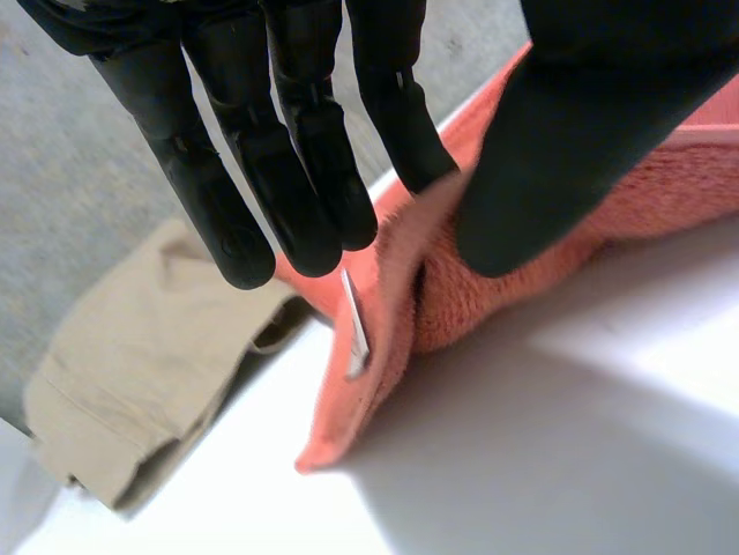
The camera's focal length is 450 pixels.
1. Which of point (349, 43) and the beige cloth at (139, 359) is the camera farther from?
Point (349, 43)
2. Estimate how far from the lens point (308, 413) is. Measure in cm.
24.7 cm
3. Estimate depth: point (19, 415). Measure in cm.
55.5 cm
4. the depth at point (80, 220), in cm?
54.7 cm
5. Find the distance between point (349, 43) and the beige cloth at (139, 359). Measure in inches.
19.6 in
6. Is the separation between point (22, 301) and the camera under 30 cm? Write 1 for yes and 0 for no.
0
